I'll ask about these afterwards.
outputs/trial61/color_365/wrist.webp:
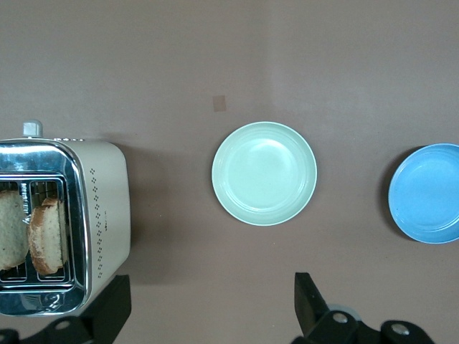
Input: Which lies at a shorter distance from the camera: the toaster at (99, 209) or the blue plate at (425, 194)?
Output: the toaster
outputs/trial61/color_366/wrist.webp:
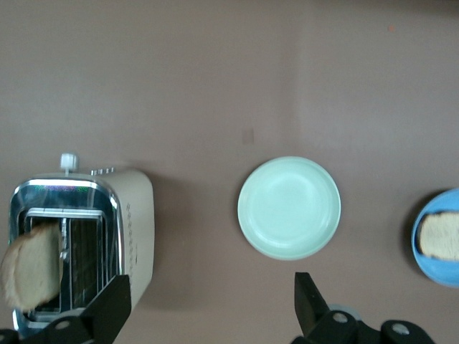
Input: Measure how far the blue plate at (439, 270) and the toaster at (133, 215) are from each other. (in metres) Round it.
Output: 0.60 m
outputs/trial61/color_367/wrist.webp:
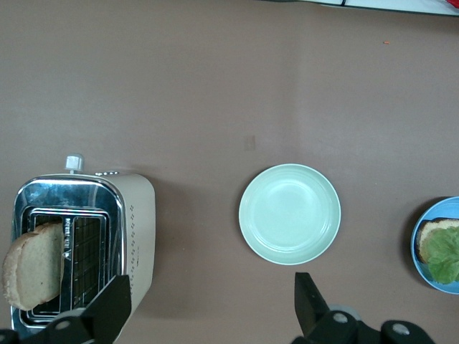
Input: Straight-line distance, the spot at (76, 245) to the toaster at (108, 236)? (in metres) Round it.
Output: 0.05 m
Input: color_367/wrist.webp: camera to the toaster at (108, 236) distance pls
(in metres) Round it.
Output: 0.37 m
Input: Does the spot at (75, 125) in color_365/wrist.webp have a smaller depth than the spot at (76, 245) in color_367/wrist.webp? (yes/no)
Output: no
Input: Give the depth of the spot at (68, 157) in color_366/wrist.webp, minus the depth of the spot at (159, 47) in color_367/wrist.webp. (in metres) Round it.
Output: -0.13 m
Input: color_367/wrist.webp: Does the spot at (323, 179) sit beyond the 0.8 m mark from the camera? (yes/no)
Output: no
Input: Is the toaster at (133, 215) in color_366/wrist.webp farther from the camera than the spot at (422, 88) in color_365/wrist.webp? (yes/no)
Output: no
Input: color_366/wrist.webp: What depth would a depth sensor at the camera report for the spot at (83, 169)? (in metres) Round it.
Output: 0.54 m
